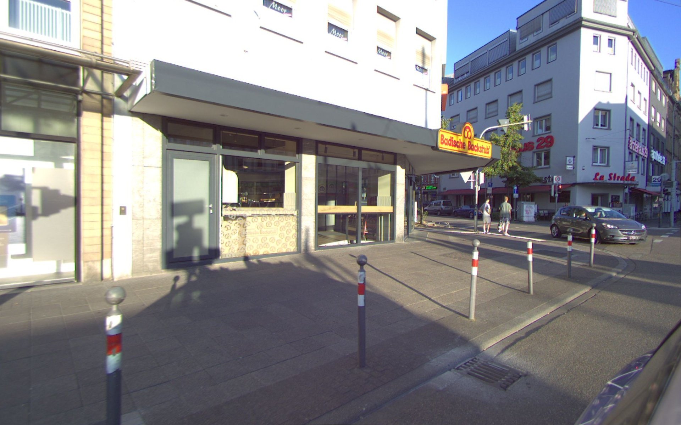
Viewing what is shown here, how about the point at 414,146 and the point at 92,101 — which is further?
the point at 414,146

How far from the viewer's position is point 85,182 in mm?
5671

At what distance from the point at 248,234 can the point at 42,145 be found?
4080 mm

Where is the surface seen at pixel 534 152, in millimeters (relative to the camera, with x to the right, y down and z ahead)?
(18949, -5119, 33651)

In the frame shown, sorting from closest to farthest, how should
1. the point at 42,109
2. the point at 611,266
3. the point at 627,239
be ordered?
the point at 42,109
the point at 611,266
the point at 627,239

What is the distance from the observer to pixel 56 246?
5723mm

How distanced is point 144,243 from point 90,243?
2.55 feet

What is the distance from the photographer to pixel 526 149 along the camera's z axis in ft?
113

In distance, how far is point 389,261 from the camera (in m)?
7.80

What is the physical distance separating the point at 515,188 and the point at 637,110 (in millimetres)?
15512

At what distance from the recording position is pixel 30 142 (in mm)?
6391

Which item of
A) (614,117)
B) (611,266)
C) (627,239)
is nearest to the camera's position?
(611,266)

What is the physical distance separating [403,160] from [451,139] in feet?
11.6

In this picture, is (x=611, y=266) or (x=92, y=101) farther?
(x=611, y=266)

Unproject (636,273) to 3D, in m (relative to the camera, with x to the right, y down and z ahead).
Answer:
(6.37, 1.34, 7.47)

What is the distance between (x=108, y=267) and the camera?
237 inches

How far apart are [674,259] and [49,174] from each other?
1451 cm

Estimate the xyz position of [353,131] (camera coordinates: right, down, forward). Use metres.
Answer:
(0.38, -1.63, 7.74)

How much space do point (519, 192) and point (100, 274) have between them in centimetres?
3706

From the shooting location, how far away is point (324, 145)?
9.77m

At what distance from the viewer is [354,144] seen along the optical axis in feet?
31.0

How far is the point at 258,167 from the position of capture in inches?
654
